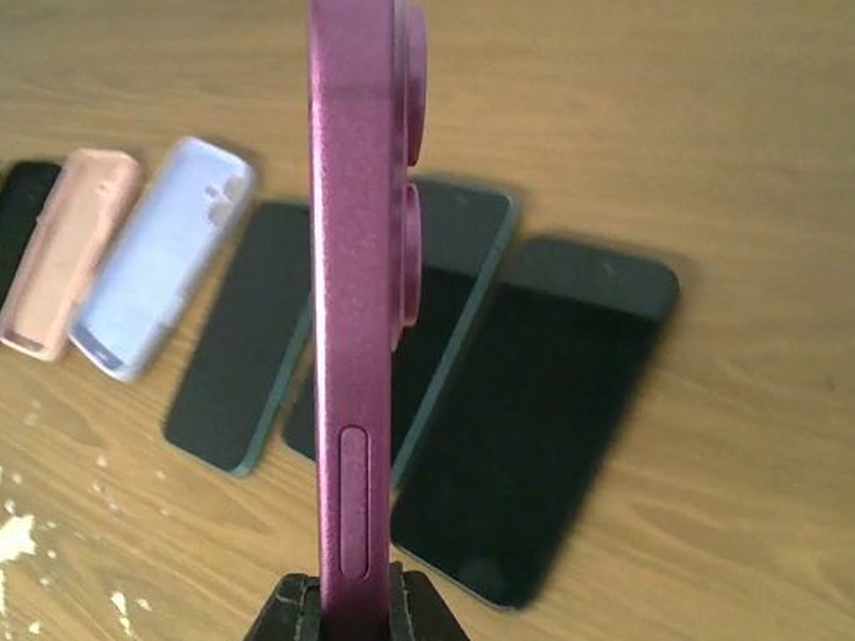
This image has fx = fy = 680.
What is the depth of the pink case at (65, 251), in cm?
47.5
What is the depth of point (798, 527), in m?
0.220
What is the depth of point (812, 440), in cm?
22.5
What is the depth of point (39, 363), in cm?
46.5
